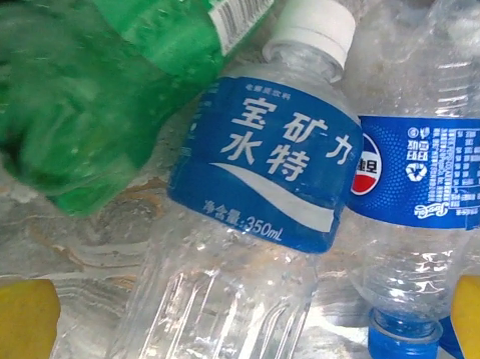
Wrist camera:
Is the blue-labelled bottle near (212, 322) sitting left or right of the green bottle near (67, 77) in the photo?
right
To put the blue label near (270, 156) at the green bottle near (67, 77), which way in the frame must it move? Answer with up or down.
up
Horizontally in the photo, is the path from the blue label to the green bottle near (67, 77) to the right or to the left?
left
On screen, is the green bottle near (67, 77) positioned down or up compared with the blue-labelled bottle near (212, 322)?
up
